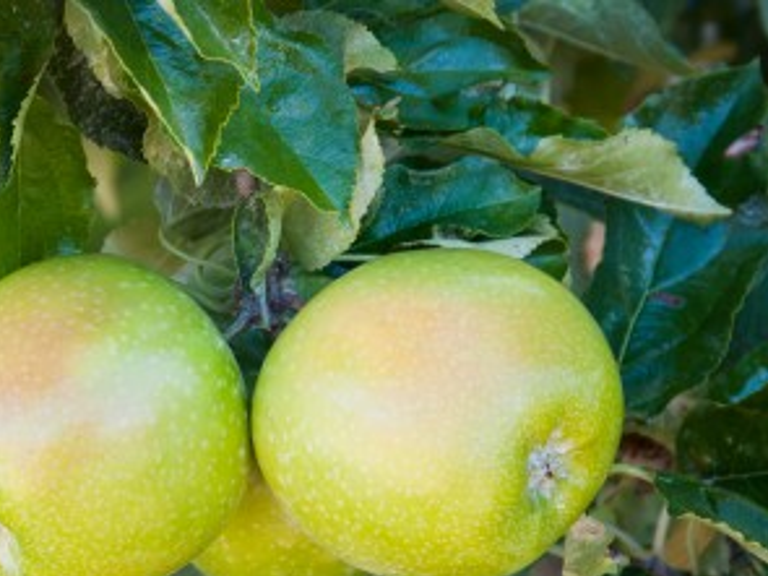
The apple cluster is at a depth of 0.479 m.
